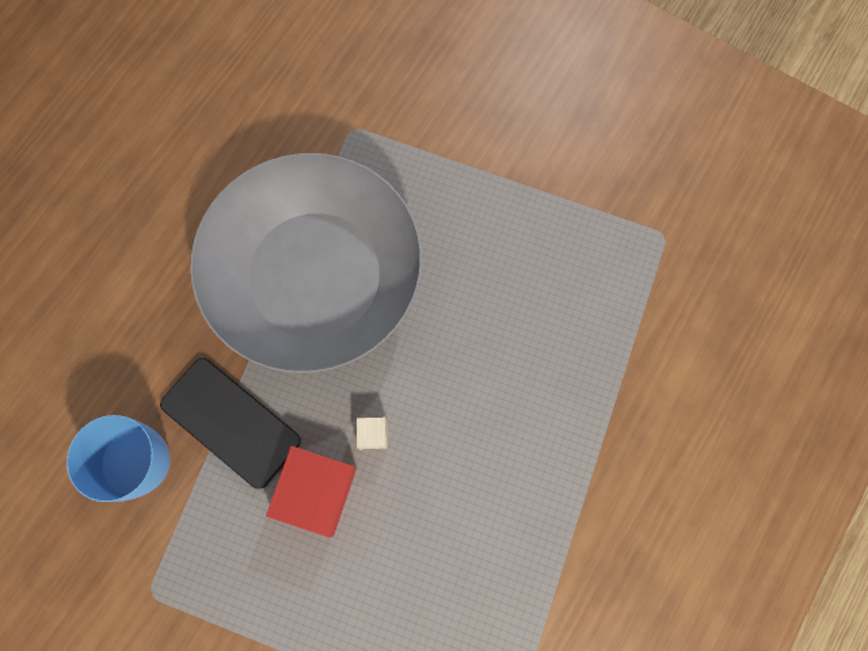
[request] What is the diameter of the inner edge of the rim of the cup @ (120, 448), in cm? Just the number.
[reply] 8.0
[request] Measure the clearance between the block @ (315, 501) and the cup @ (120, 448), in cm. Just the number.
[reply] 11.5
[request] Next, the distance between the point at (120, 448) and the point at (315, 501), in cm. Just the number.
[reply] 22.0
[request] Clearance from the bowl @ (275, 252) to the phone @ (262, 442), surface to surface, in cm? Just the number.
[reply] 4.8
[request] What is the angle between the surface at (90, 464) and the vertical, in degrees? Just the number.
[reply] 7
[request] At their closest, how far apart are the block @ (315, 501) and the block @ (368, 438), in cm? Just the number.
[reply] 1.9
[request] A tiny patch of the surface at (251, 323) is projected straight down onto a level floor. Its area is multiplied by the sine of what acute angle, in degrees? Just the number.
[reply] 49
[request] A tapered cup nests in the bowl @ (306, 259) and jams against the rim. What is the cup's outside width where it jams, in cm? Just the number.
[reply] 23.6
